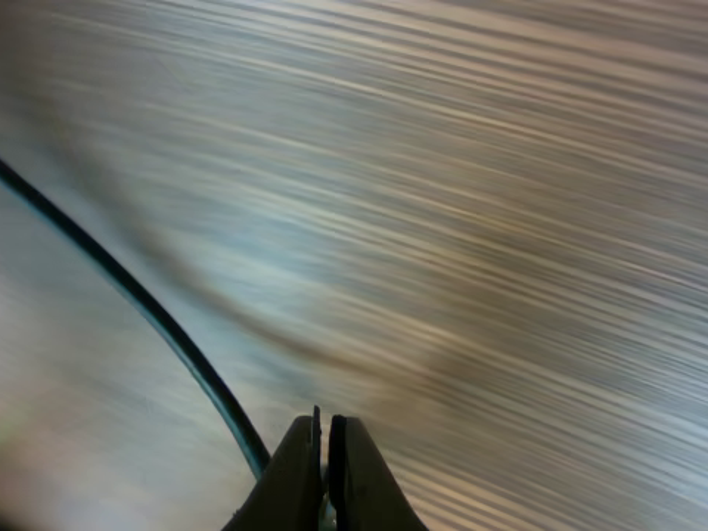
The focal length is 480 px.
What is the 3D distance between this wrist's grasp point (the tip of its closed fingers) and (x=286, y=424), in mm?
56

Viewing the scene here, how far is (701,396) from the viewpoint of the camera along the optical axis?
9.9 cm

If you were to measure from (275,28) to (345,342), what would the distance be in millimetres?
74

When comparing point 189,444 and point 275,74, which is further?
point 189,444

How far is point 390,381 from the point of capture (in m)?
0.124

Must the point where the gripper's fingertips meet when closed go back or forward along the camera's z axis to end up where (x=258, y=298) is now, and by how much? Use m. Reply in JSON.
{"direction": "forward", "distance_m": 0.031}

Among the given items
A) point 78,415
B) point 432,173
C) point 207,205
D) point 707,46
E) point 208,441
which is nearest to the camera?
point 707,46

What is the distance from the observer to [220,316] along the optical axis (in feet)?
0.438

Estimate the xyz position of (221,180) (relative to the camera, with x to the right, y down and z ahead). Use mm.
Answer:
(-31, -20, 112)

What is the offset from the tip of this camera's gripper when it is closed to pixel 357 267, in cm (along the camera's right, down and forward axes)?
(0.6, -3.4, 1.6)

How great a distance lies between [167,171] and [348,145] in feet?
0.158

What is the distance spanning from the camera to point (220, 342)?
13.9 cm

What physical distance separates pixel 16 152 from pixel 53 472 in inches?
6.75

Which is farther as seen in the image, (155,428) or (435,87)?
(155,428)

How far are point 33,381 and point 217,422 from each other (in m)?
0.090

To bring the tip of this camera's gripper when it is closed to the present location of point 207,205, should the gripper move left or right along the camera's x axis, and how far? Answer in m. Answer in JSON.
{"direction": "left", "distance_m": 0.031}

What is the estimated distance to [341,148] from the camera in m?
0.098

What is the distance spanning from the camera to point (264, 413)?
0.486ft

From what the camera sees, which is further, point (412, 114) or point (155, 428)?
point (155, 428)

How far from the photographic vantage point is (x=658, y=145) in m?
0.081

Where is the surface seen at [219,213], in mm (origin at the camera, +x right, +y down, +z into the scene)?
(-33, -13, 116)

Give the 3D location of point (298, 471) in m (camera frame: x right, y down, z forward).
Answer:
(-0.008, 0.030, 0.069)

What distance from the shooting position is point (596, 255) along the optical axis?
3.64 inches

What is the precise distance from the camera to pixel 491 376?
0.114 metres

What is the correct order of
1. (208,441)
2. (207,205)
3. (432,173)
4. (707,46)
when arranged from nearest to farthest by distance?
(707,46), (432,173), (207,205), (208,441)
